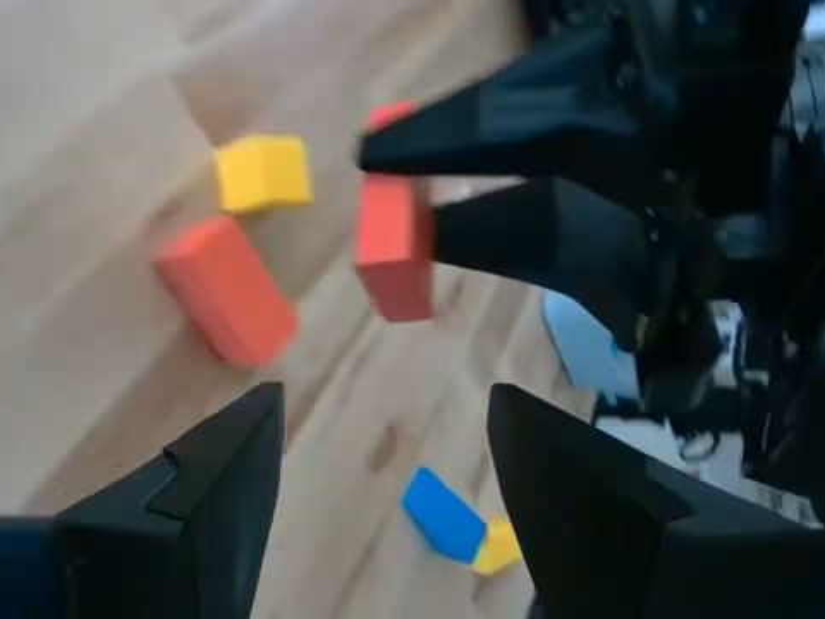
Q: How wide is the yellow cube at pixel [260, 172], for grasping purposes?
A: Approx. 4.4 cm
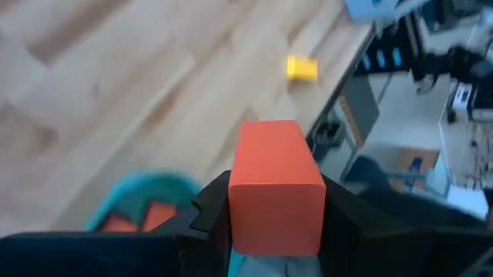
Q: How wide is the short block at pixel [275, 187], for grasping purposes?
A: Approx. 3.0 cm
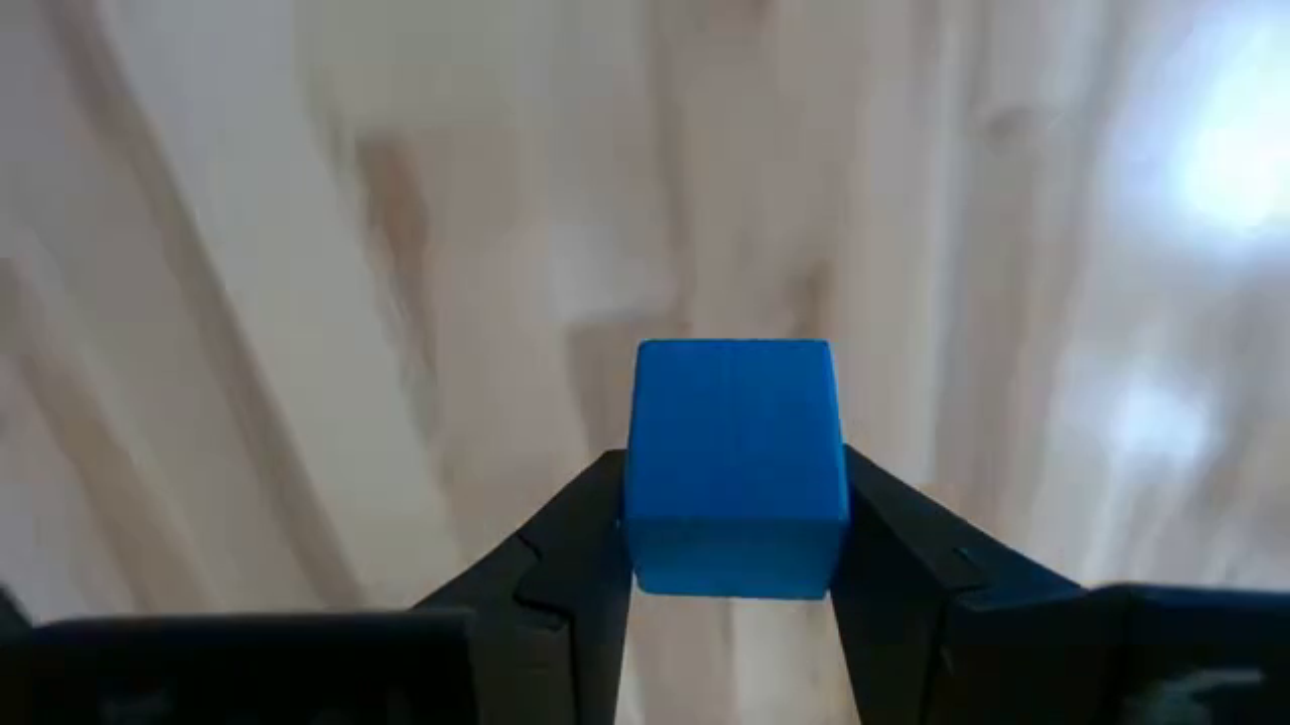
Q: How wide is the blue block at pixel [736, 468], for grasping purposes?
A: Approx. 2.9 cm
